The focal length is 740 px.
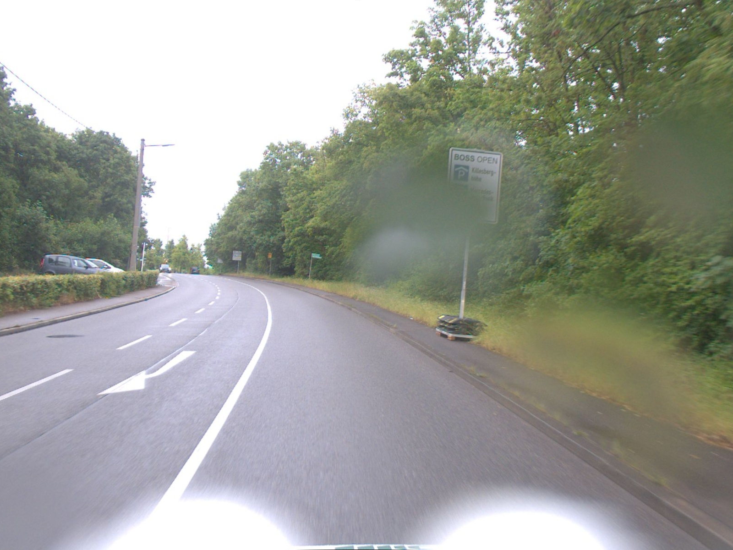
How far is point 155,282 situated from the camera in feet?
157

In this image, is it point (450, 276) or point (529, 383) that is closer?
point (529, 383)

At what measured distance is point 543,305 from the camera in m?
19.0

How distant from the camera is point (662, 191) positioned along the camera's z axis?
582 inches

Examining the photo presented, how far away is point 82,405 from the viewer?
8.33 meters

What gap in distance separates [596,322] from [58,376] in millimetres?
9891

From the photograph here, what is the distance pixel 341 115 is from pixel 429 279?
12096 millimetres

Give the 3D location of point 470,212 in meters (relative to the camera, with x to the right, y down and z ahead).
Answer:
(2.44, -1.40, 17.39)

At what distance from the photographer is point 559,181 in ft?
61.1

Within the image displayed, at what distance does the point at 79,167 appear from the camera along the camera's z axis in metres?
76.0

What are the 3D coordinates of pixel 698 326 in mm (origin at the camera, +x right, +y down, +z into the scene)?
(5353, 788, 12020)

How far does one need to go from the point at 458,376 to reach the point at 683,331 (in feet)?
13.9

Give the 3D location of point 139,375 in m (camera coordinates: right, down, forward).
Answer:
(-3.29, 1.38, 10.66)

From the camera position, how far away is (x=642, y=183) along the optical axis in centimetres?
1411

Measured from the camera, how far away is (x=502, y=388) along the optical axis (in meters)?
9.39

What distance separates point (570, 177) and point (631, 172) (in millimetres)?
3360

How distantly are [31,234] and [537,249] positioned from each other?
44.1m

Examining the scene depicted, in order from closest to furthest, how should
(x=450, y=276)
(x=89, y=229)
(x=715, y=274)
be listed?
(x=715, y=274) < (x=450, y=276) < (x=89, y=229)

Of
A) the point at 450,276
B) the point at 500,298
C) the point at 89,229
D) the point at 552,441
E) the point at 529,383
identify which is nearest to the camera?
the point at 552,441

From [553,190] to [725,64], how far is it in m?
13.9

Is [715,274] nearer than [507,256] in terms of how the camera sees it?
Yes

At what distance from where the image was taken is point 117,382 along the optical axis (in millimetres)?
10005

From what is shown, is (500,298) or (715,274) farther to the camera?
(500,298)
